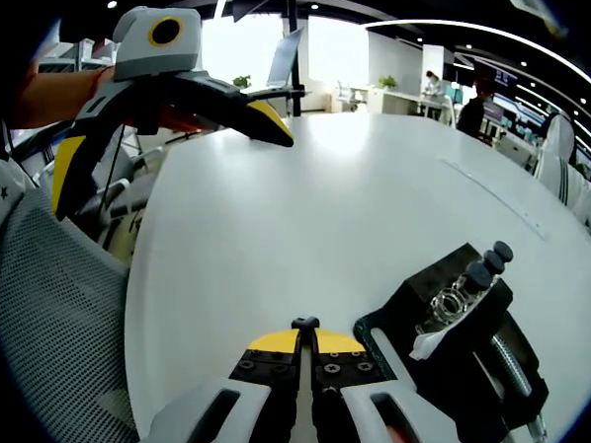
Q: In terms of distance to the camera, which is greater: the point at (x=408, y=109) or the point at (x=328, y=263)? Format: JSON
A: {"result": "point at (x=408, y=109)"}
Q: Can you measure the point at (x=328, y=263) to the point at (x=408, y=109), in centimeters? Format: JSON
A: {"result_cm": 449.2}
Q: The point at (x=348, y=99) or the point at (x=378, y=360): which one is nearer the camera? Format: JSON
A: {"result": "point at (x=378, y=360)"}
